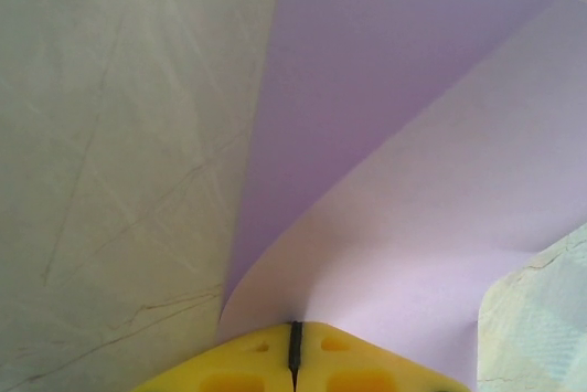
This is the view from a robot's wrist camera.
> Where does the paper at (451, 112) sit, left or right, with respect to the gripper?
Right.
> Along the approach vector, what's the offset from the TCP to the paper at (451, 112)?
About 17 millimetres.
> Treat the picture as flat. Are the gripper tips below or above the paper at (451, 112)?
Below.
